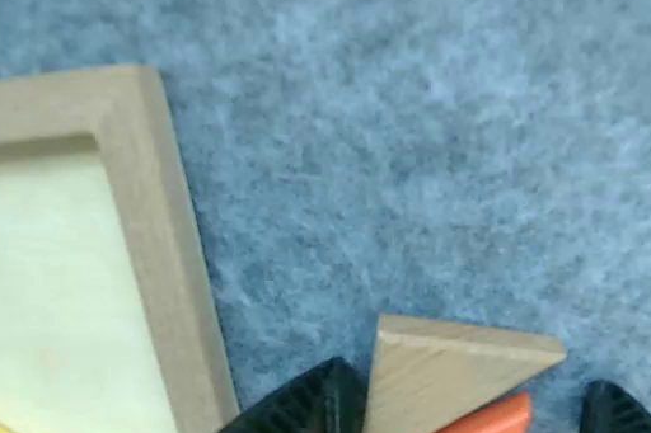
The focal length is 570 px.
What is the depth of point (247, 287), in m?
0.111
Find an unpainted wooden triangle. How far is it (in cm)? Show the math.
Position in the image: (445, 373)
Endpoints: (410, 316), (465, 415)
Size in the image = √((465 - 410)² + (415 - 316)²) = 113 px
Actual size ≈ 2.1 cm
Depth = focal length × actual size / size in the image = 570 × 2.1 / 113 = 10.6 cm
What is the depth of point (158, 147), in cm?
9.6
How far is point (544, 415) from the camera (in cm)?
11.6
